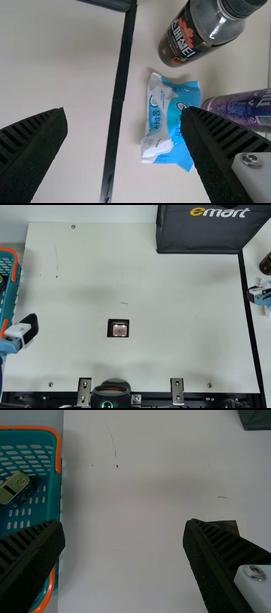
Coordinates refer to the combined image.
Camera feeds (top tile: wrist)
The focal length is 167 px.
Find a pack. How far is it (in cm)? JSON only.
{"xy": [171, 122], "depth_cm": 23.0}
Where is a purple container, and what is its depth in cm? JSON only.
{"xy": [241, 108], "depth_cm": 22.2}
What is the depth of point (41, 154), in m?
0.082
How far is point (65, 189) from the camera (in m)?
0.249
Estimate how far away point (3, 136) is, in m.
0.078
